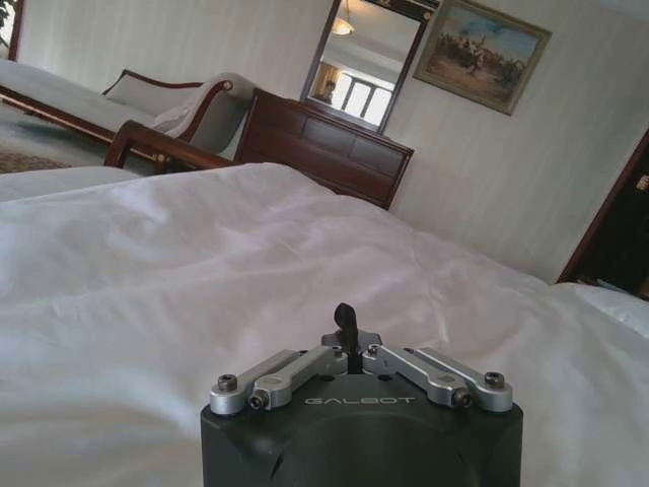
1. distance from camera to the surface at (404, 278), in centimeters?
Roughly 65.3 centimeters from the viewpoint.
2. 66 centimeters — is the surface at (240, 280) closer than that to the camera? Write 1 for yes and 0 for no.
1
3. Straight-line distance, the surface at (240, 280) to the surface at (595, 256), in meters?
Approximately 3.446 meters.
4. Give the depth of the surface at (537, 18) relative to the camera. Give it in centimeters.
Close to 286.4 centimeters.
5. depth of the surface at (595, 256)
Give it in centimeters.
About 308.5 centimeters.
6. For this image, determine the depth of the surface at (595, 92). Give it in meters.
The camera is 2.946 meters from the surface at (595, 92).
